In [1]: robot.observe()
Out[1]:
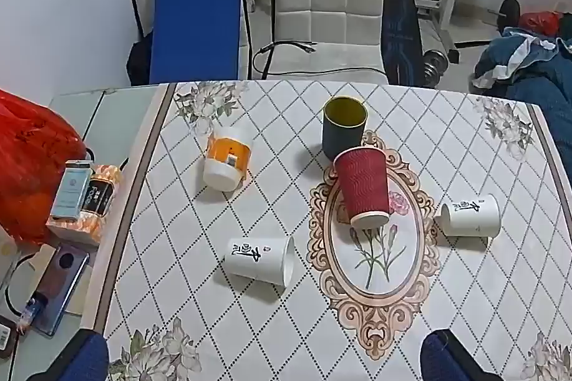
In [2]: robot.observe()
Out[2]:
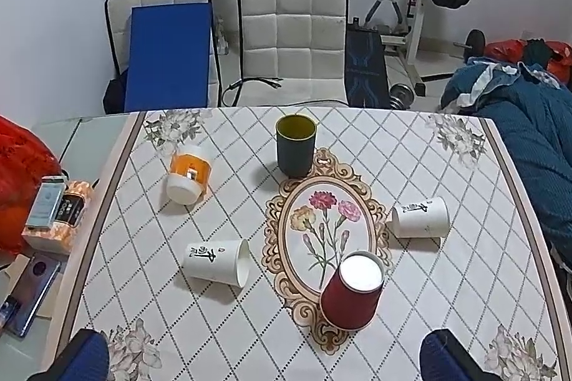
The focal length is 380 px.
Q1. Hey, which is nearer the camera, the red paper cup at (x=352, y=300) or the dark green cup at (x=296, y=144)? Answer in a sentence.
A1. The red paper cup is the nearer one.

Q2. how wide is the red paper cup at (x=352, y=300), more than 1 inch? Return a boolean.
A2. True

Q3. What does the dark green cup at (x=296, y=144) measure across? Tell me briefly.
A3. Around 2.7 inches, I'd say.

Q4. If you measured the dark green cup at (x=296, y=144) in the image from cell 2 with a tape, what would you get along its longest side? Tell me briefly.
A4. Approximately 4.8 inches.

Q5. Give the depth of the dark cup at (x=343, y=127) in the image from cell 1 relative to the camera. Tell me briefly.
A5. About 23.1 inches.

